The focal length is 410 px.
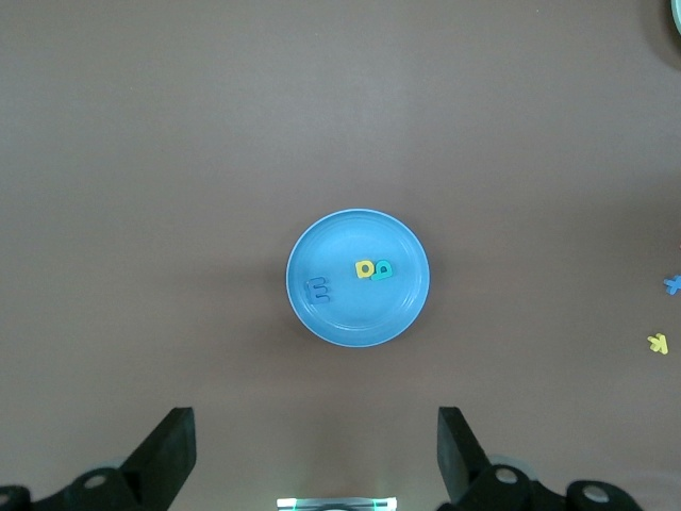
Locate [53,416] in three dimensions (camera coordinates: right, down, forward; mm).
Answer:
(-445, 240, 628)

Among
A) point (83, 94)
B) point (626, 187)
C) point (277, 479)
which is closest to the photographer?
point (83, 94)

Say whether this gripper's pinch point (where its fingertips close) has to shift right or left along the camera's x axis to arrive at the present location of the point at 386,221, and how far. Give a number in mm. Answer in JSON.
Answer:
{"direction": "right", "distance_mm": 69}

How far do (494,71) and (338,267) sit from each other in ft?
1.100

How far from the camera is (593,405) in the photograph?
2.140 feet

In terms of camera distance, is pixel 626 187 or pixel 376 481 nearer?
pixel 626 187

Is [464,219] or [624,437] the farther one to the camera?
[624,437]

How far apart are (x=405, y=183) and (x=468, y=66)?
172 mm

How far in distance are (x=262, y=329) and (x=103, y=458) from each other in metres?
0.336

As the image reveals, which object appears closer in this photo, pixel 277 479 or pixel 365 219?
pixel 365 219

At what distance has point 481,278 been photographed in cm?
60.2

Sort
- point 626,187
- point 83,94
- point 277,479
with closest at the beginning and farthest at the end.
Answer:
point 83,94
point 626,187
point 277,479

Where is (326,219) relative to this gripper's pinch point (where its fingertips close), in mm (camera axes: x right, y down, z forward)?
(-13, -116, 389)

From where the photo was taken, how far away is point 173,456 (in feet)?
0.431

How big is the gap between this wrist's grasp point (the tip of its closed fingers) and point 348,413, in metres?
0.509

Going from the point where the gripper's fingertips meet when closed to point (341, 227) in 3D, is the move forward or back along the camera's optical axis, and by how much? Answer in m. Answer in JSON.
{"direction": "forward", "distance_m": 0.407}

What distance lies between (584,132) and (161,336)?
669mm

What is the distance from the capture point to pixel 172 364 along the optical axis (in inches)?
24.24

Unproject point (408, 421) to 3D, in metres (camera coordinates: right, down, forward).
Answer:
(0.101, 0.253, 0.647)

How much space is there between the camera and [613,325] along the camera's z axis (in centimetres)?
62.5

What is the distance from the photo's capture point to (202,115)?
54.4cm

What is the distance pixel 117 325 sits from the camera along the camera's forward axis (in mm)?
600

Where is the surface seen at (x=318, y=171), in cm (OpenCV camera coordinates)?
(-3.4, -12.0, 56.4)

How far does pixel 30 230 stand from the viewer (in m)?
0.568

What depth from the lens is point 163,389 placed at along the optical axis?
62.3 centimetres

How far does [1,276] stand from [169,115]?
1.100 feet

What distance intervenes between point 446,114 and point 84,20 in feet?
1.569
